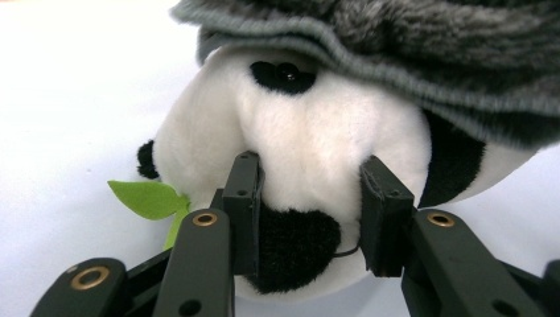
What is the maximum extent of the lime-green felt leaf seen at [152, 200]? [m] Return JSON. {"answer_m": 0.028}
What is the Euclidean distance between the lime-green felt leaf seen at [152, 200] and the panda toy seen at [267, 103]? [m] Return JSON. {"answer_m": 0.069}
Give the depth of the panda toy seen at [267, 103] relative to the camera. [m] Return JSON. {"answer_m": 0.085}
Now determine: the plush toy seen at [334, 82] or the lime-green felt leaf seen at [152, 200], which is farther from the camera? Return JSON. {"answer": "lime-green felt leaf"}
